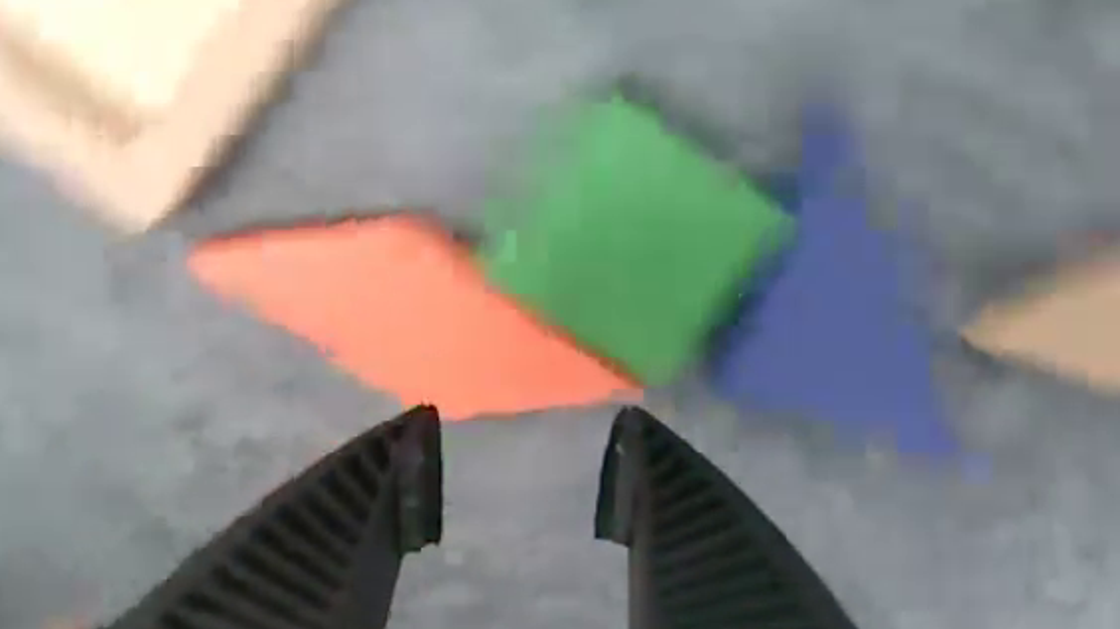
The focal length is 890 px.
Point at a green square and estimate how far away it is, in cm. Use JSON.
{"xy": [636, 239], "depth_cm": 13.8}
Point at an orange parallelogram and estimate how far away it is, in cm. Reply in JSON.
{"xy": [386, 292], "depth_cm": 14.4}
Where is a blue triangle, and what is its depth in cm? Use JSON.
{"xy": [827, 344], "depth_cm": 14.4}
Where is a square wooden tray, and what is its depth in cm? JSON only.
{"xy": [124, 124], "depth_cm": 13.6}
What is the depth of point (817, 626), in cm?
8.7
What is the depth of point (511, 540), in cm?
16.8
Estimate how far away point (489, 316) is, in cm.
14.5
